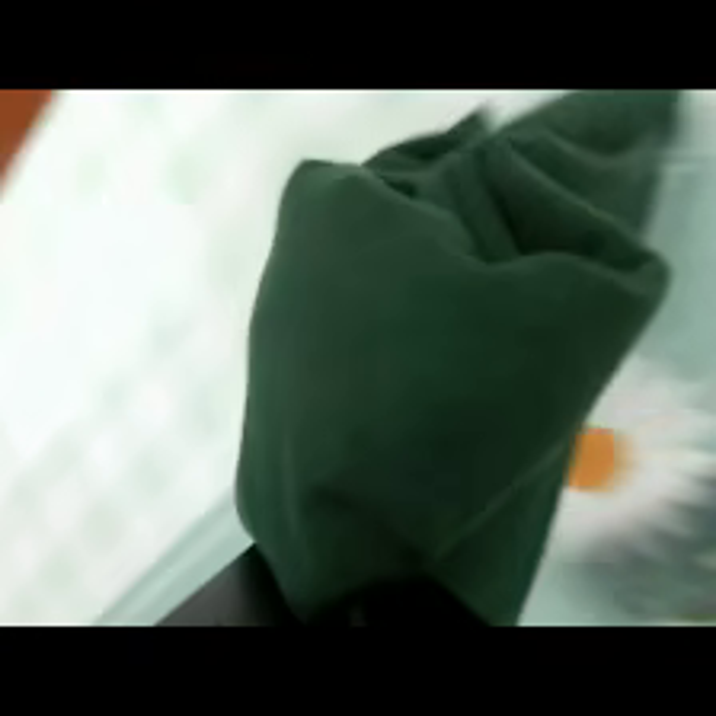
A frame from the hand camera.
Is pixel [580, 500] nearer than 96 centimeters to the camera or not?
yes
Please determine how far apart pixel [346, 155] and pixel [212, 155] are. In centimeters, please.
11.9 centimeters
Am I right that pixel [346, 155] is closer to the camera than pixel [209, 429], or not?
yes
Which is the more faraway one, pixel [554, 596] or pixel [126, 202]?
pixel [126, 202]
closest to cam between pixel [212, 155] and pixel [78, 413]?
pixel [212, 155]
